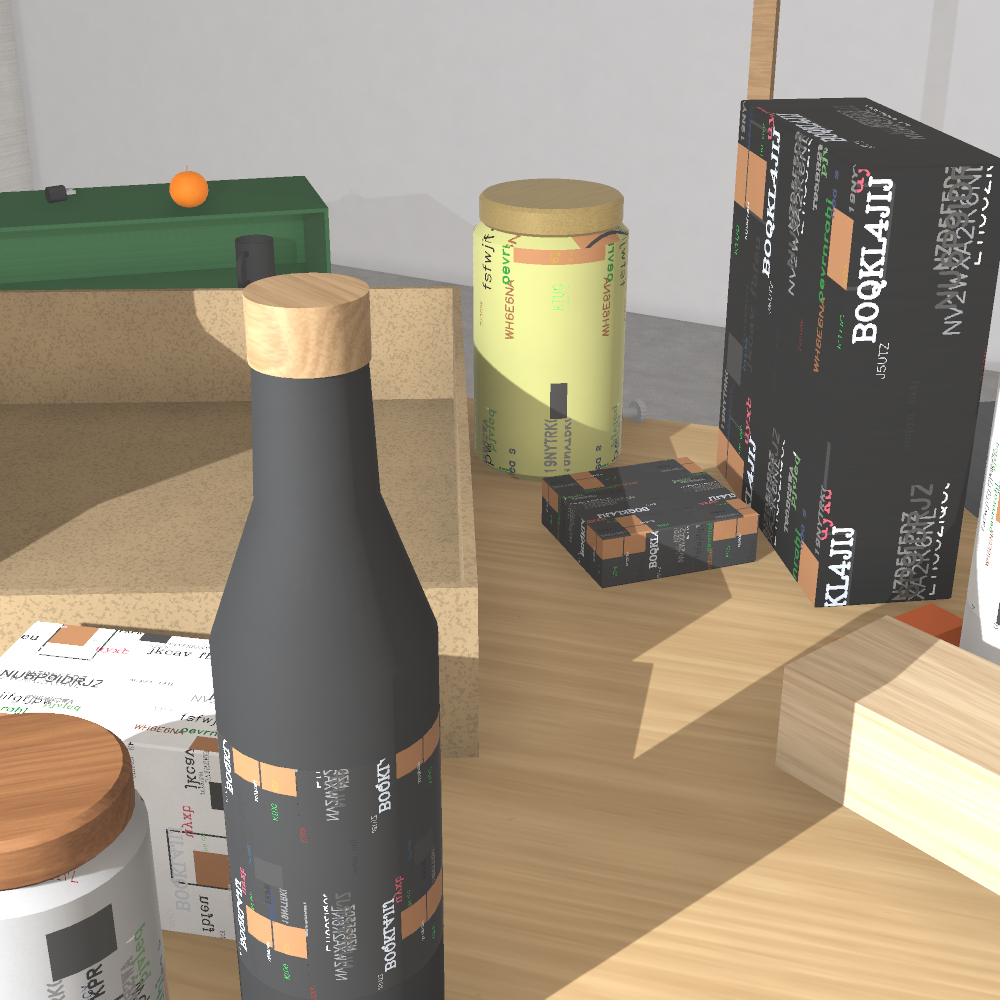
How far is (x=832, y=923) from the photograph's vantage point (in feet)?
1.613

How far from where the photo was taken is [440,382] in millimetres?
933

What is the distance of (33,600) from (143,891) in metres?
0.178

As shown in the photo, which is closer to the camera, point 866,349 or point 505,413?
point 866,349

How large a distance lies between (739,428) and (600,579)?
141 mm

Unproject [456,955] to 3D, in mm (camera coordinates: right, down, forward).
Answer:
(-14, 147, 477)

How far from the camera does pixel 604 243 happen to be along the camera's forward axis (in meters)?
0.773

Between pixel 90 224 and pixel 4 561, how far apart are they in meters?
1.848

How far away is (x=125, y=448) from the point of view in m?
0.861

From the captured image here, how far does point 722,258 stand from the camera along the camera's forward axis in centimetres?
406.7

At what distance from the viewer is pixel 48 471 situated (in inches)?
32.66

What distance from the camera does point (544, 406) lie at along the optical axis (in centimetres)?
80.0

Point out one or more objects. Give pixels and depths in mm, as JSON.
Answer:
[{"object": "jar", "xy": [549, 326], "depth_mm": 781}, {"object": "bottle", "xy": [326, 679], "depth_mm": 363}]

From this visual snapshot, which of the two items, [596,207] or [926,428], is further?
[596,207]

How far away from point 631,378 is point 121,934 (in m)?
3.414

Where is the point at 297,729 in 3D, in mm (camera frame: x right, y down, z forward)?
(-50, 57, 368)

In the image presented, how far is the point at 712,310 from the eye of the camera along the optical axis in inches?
162.90

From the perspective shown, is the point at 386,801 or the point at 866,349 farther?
the point at 866,349
